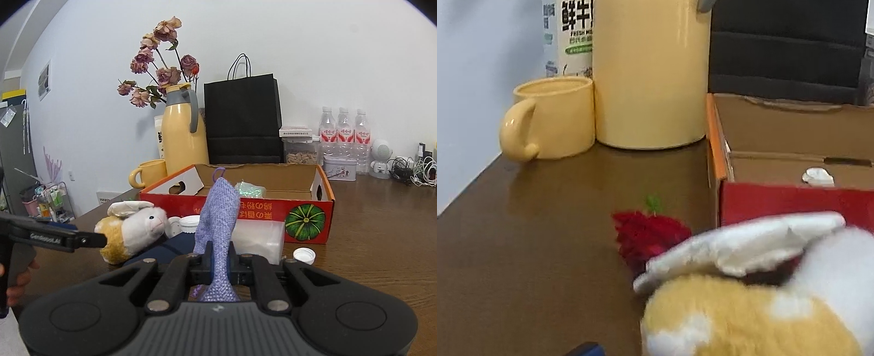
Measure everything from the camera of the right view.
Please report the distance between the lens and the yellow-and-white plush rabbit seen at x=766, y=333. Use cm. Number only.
15.4
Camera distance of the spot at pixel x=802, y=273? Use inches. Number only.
7.3
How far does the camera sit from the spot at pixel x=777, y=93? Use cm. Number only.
59.5
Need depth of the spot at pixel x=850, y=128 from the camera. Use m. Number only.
0.444
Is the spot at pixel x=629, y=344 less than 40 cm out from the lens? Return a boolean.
True
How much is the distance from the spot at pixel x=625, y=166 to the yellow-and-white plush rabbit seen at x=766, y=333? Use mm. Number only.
321
